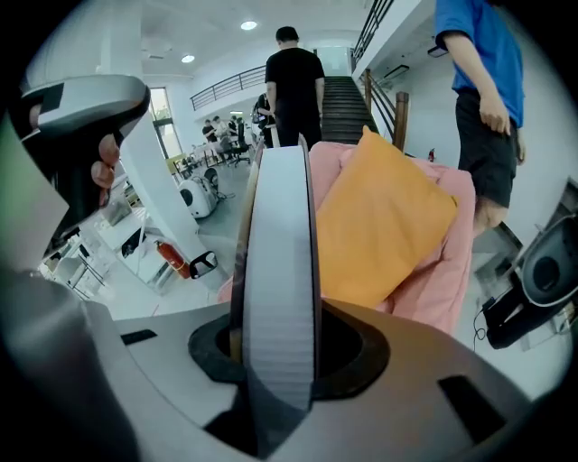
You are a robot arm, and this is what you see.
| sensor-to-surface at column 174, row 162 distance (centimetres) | 263.5 |
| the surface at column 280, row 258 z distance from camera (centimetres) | 8.0 |
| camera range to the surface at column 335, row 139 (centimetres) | 236.2 |
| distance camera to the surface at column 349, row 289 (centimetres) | 36.8 |
